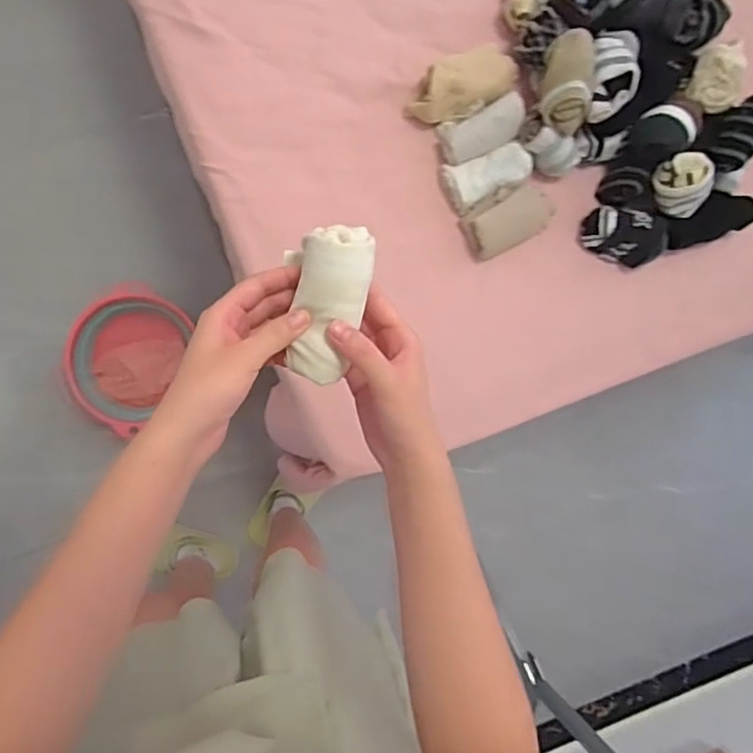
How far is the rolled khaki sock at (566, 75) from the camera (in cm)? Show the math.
Endpoints: (577, 28), (561, 135)
Real span ~ 12.3 cm
Span in the image = sqrt((577 - 561)**2 + (135 - 28)**2) = 108 px
Focal length ~ 580 px
Depth = focal length * real span / span in the image = 580 * 12.3 / 108 = 66.1 cm
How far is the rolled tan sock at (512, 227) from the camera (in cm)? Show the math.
Endpoints: (467, 246), (550, 199)
Real span ~ 11.9 cm
Span in the image = sqrt((550 - 467)**2 + (246 - 199)**2) = 95 px
Depth = focal length * real span / span in the image = 580 * 11.9 / 95 = 72.7 cm
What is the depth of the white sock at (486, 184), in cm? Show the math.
Endpoints: (445, 195), (530, 153)
Real span ~ 11.7 cm
Span in the image = sqrt((530 - 445)**2 + (195 - 153)**2) = 95 px
Depth = focal length * real span / span in the image = 580 * 11.7 / 95 = 71.4 cm
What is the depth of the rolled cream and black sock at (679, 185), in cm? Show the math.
Endpoints: (683, 151), (683, 219)
Real span ~ 8.0 cm
Span in the image = 219 - 151 = 68 px
Depth = focal length * real span / span in the image = 580 * 8.0 / 68 = 68.2 cm
